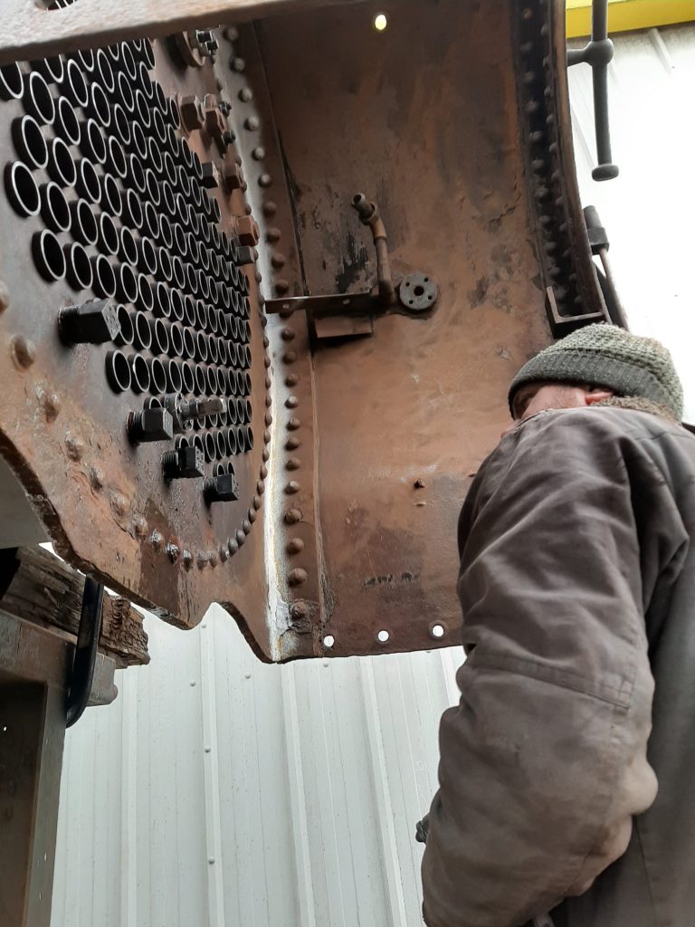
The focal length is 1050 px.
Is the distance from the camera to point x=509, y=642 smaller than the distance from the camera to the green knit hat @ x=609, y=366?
yes

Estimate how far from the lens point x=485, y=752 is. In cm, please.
138.3 cm

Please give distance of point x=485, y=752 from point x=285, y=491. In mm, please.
1063 mm

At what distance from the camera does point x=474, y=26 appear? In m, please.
2.366 m

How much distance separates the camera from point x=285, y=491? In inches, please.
92.3 in

